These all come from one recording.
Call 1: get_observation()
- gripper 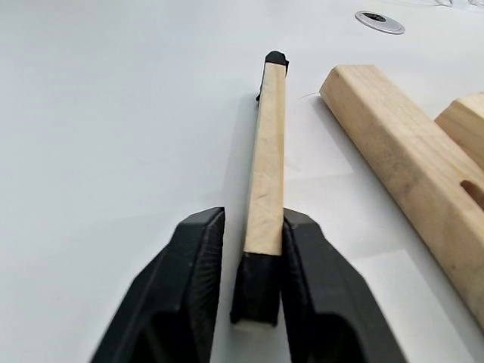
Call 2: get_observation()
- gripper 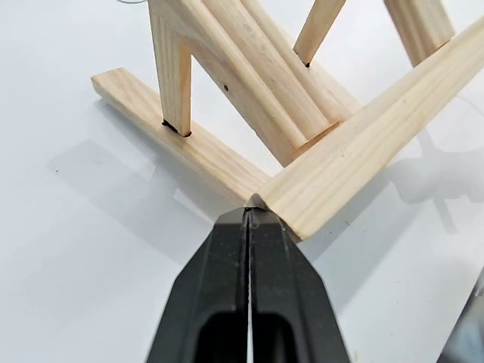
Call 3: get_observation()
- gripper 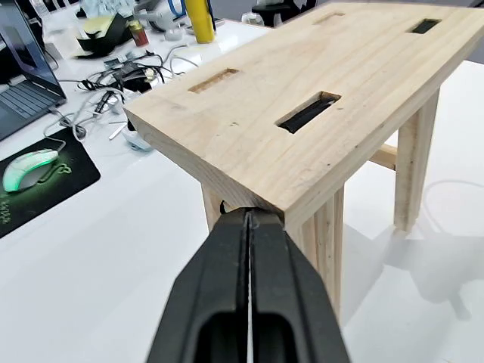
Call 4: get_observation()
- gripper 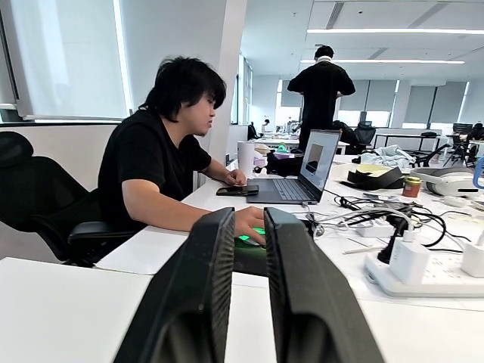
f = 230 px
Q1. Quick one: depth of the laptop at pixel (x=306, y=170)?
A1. 955 mm

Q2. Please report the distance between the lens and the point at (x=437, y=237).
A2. 554 mm

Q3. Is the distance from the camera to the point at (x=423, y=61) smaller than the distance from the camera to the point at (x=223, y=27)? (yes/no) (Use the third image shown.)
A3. yes

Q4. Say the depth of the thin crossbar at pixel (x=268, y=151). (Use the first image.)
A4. 102 mm

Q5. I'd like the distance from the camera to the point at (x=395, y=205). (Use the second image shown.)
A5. 260 mm

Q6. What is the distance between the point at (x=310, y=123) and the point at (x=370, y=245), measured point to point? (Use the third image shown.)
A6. 261 mm

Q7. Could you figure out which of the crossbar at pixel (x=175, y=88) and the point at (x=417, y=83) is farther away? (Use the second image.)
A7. the crossbar at pixel (x=175, y=88)

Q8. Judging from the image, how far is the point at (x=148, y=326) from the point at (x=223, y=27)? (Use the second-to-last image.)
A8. 1057 mm

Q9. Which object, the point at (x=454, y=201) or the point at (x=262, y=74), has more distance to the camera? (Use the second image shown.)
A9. the point at (x=454, y=201)

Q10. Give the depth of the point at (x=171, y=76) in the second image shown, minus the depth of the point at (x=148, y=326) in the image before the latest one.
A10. -139 mm

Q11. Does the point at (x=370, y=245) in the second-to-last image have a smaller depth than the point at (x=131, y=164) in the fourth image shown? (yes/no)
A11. yes

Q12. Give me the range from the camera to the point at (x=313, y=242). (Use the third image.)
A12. 143 mm

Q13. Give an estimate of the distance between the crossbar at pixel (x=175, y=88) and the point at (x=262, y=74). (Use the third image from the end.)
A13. 78 mm

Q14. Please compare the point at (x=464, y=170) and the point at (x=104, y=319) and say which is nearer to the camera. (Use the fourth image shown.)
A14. the point at (x=104, y=319)

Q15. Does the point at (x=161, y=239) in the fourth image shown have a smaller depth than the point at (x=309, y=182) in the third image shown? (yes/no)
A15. no

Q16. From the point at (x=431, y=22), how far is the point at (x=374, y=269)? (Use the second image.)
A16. 203 mm

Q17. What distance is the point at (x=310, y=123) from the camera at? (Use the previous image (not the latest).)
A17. 120 mm

